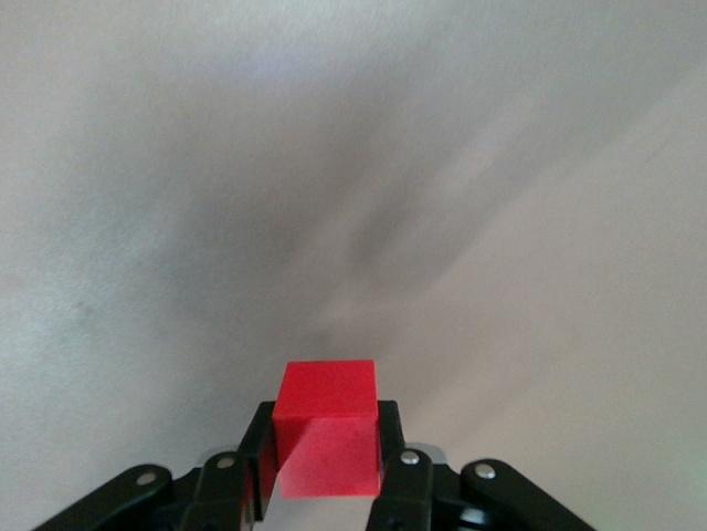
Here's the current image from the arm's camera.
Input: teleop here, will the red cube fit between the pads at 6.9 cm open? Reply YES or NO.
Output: YES
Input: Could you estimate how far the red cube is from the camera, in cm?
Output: 14.0 cm
